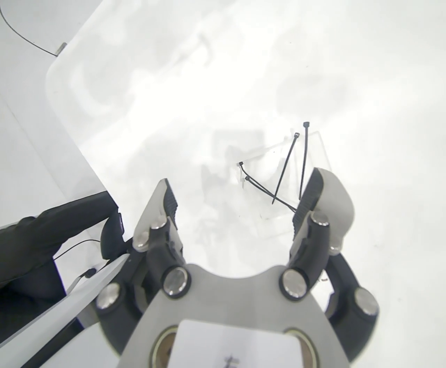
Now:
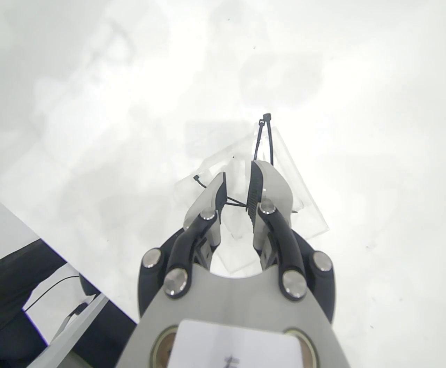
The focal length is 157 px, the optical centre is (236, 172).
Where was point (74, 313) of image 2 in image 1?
[84, 275]
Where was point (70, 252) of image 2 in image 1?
[128, 206]
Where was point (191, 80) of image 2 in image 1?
[251, 85]
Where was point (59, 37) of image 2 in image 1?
[156, 38]
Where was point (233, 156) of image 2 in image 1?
[273, 151]
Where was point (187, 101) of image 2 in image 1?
[245, 101]
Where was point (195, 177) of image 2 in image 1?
[240, 163]
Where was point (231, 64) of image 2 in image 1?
[286, 77]
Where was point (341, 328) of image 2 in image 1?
hidden
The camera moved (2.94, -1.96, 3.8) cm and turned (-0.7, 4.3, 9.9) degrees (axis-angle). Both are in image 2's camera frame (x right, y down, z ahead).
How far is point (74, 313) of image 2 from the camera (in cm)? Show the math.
Same point in image 1: (84, 275)
Lens distortion: small
With the camera's turn undone = (84, 275) rotated by (0.7, -4.3, -9.9) degrees = (83, 307)
Disparity in x = 83 - 74 = 9 px, too small to triangulate
Depth ~ 103.2 cm
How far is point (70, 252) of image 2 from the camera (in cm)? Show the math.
Same point in image 1: (128, 206)
Lens distortion: small
With the camera's turn undone = (128, 206) rotated by (0.7, -4.3, -9.9) degrees = (118, 226)
Disparity in x = 118 - 70 = 48 px
Pixels from centre = 118 - 236 = -118 px
Depth = (focal length * move right - pixels from centre * move ahead) / disparity = (157 * 2.94 - (-118) * 3.8) / 48 = (461.58 - (-448.4)) / 48 = 909.98 / 48 = 19.0 cm
